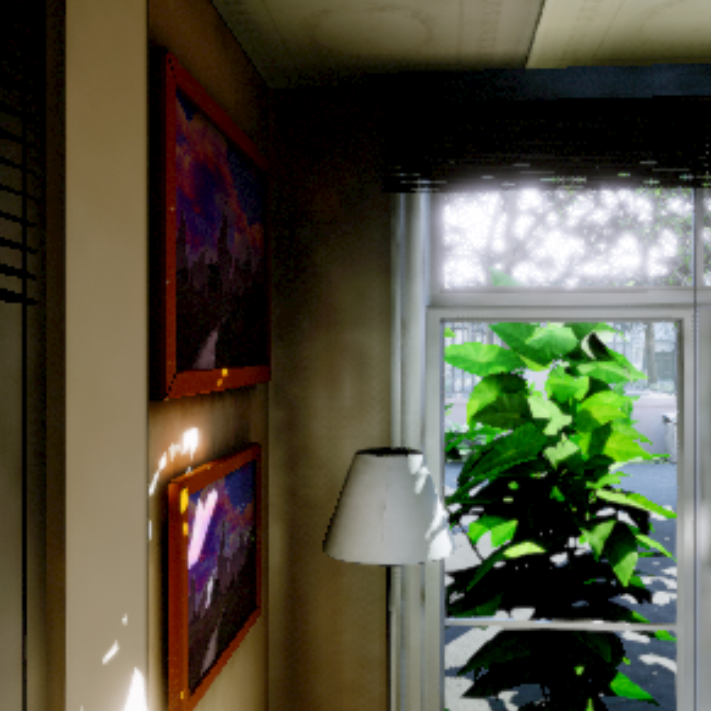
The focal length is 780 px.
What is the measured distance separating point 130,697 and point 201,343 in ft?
2.69

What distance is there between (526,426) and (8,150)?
2704mm

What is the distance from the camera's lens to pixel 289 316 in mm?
2892

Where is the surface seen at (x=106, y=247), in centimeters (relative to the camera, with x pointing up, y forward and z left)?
(19, 141, 44)

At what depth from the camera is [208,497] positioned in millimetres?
2041

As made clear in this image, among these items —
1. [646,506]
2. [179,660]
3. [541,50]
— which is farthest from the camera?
[646,506]

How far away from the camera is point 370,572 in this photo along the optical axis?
2861 mm

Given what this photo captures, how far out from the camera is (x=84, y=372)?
1.34m

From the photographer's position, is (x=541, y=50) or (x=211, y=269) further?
(x=541, y=50)

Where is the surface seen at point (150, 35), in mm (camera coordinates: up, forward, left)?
(704, 1733, 449)

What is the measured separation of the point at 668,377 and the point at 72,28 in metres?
60.8

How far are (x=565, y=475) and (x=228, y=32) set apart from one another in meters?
2.16

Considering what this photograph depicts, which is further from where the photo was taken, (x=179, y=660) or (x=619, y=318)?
(x=619, y=318)

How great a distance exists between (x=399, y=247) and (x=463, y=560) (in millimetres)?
5953

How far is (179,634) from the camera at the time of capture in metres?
1.80

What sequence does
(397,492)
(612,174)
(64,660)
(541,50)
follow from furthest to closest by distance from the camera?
1. (612,174)
2. (541,50)
3. (397,492)
4. (64,660)

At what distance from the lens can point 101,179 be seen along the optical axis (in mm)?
1398

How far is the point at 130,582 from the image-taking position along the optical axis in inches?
59.3

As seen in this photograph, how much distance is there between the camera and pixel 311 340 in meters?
2.88

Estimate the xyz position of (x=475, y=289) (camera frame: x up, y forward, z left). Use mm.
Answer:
(242, 2851, -443)

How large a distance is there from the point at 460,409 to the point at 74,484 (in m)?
15.1

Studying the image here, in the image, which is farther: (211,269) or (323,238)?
(323,238)

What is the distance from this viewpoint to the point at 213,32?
2.20 meters
